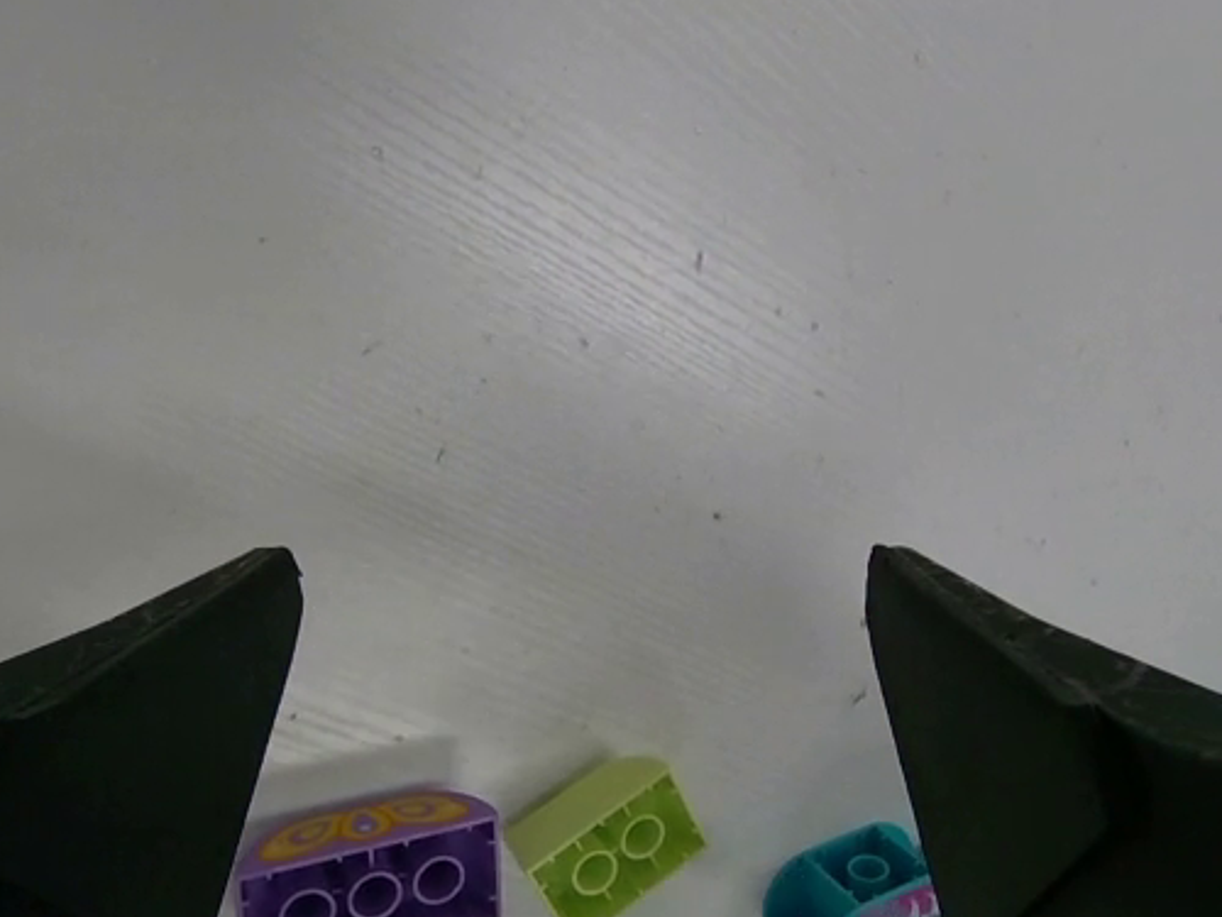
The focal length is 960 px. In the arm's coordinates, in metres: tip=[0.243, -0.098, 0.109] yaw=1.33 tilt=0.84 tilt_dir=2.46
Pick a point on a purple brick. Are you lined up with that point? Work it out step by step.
Purple brick: at (380, 876)
Where the gripper would land if lowered straight down: (419, 474)
Gap right in the image ≈ -0.017 m
Gap up in the image ≈ -0.099 m
Image right, in the arm's axes = (cos(yaw), sin(yaw)) = (cos(1.33), sin(1.33)) = (0.238, 0.971)
Image up, in the arm's axes = (-sin(yaw), cos(yaw)) = (-0.971, 0.238)
Move = gap right × image right + gap up × image up = -0.017 × (0.238, 0.971) + (-0.099) × (-0.971, 0.238) = (0.092, -0.040) m
Goal = tip + move = (0.243, -0.098) + (0.092, -0.040) = (0.335, -0.138) m
Length of the move = √(0.092² + (-0.040)²) = 0.100 m
Lined up (within 0.02 m)? 0.100 ≥ 0.02, so no
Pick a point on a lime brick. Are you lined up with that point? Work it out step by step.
Lime brick: at (614, 835)
Where the gripper would land if lowered straight down: (419, 474)
Gap right in the image ≈ 0.045 m
Gap up in the image ≈ -0.101 m
Image right, in the arm's axes = (cos(yaw), sin(yaw)) = (cos(1.33), sin(1.33)) = (0.238, 0.971)
Image up, in the arm's axes = (-sin(yaw), cos(yaw)) = (-0.971, 0.238)
Move = gap right × image right + gap up × image up = 0.045 × (0.238, 0.971) + (-0.101) × (-0.971, 0.238) = (0.109, 0.020) m
Goal = tip + move = (0.243, -0.098) + (0.109, 0.020) = (0.352, -0.078) m
Length of the move = √(0.109² + 0.020²) = 0.111 m
Lined up (within 0.02 m)? 0.111 ≥ 0.02, so no
